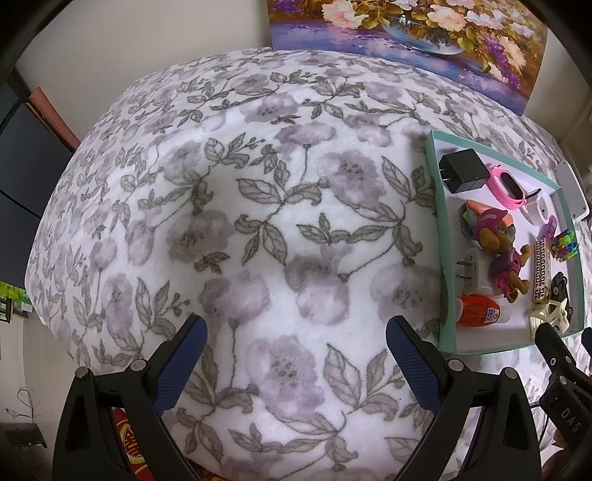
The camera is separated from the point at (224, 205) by 0.224 m.
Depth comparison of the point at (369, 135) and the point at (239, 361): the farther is the point at (369, 135).
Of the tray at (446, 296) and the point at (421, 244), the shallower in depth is the tray at (446, 296).
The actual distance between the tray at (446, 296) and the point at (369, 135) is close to 0.197 m.
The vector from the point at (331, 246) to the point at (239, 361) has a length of 0.128 m.
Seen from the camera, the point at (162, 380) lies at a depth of 0.061 m.
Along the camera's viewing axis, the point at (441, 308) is 0.165 m out.
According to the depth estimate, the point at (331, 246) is 0.199 m from the camera.
